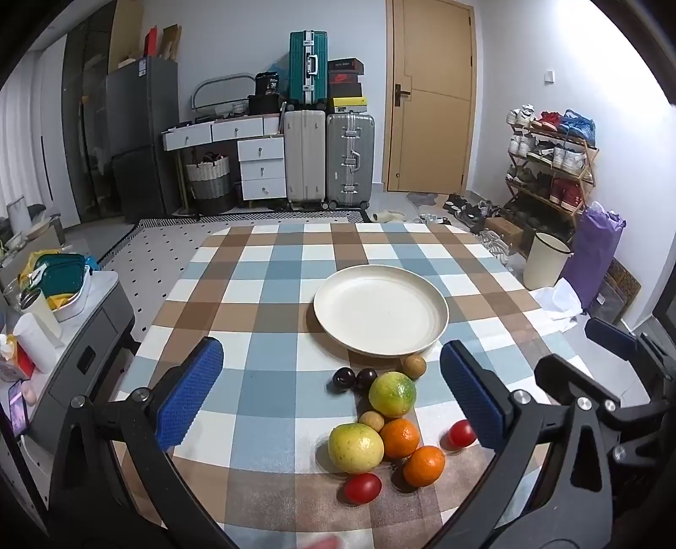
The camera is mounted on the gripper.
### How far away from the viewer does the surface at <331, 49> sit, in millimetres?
Approximately 1663 millimetres

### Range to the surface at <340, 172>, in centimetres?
Approximately 182.0 centimetres

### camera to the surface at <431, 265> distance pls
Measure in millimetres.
Approximately 501 millimetres

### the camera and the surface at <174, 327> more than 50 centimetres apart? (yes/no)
No

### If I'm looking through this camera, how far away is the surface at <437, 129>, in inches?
Approximately 82.8 inches

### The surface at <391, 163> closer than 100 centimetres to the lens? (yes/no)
No

